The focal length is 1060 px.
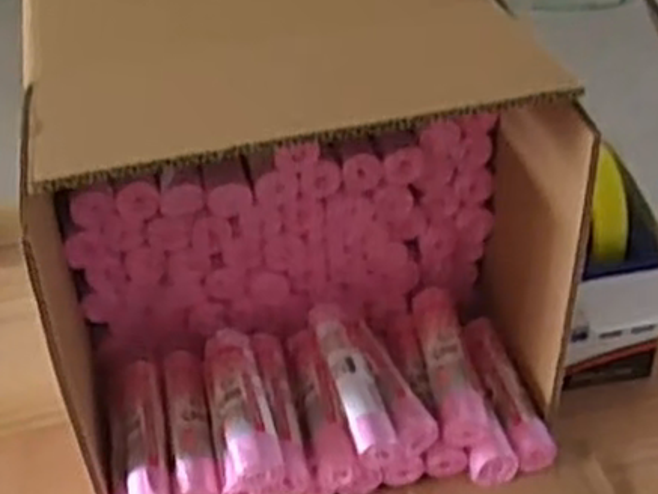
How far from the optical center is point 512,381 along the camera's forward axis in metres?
0.726

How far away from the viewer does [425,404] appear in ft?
2.320

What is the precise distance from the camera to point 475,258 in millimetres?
765

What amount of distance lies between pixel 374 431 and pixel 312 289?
122 millimetres

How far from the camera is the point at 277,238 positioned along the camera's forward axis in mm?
700

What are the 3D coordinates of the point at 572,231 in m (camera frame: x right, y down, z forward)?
(0.139, -0.008, 0.613)

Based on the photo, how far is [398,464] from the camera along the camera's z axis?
26.99 inches

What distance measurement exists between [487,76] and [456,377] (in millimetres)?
220

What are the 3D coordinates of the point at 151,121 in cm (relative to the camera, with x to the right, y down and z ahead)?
(-9.2, -6.4, 54.4)

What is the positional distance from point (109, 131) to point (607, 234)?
0.356 metres

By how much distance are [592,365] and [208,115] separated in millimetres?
341

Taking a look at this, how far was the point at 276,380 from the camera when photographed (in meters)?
0.698

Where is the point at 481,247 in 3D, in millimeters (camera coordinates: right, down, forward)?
(108, 1, 764)

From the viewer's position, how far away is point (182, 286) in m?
0.712

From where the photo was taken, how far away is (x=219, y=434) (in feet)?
2.198

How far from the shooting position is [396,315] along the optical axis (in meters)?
0.757
